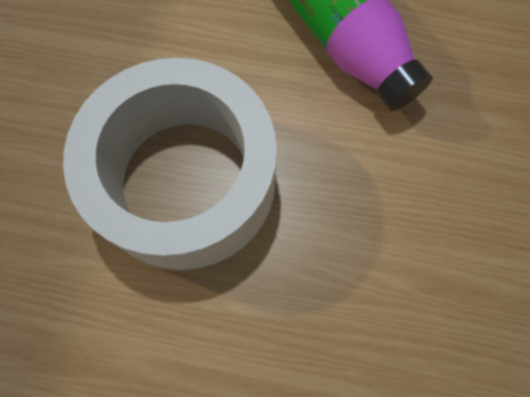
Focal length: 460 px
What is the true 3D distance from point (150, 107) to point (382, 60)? 135 mm
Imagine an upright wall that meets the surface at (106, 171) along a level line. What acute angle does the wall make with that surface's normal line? 90°
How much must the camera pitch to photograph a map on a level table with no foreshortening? 17°
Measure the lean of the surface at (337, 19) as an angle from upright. 45°
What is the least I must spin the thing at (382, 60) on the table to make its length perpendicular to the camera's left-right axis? 31°
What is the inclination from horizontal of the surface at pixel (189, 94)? 90°
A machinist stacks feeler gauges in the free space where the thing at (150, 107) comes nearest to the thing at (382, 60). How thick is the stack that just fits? 62 mm
